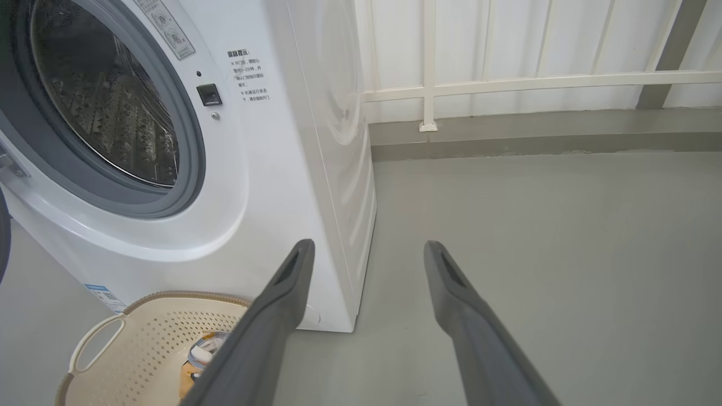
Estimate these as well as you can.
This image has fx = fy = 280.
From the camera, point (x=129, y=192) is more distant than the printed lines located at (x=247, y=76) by 0.187 m.
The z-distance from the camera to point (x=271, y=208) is 0.341 m.
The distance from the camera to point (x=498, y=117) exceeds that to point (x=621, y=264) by 0.533 m.
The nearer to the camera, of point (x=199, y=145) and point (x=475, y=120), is point (x=199, y=145).
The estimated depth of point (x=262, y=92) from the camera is 0.257 m.
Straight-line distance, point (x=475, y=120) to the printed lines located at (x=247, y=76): 1.009 m.
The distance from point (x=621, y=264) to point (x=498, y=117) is 0.704 m.
